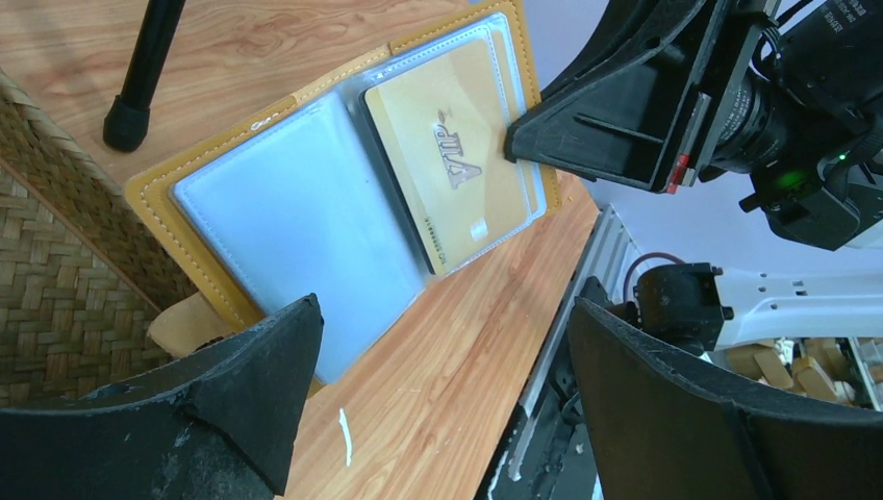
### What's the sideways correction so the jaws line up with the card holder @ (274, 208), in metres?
Left: 0.055 metres.

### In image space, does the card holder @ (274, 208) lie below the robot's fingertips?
No.

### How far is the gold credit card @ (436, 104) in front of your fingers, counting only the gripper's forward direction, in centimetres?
Approx. 7.1 centimetres.

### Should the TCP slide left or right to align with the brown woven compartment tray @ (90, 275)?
Left.

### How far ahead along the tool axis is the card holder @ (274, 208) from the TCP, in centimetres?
Approx. 2.2 centimetres.

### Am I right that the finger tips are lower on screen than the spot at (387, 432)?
No.

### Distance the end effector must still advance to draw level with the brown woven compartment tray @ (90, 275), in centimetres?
Approx. 4.4 centimetres.

